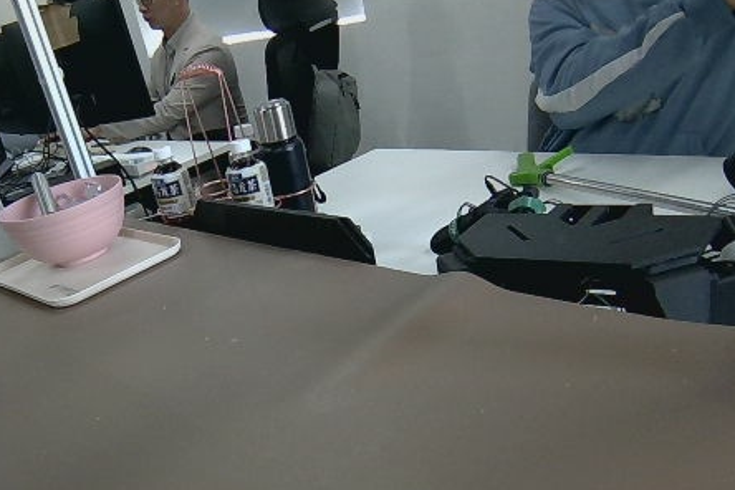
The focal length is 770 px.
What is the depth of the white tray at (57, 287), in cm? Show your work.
Actual span ≈ 26.6 cm
Edge pixels: (7, 289), (179, 245)
Span in pixels = √((179 − 7)² + (289 − 245)²) = 178 px
Distance = focal length × actual span ÷ span in pixels = 770 × 26.6 ÷ 178 = 115.1 cm
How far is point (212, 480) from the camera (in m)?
0.59
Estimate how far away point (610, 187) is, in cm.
112.5
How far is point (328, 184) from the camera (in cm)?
163.6
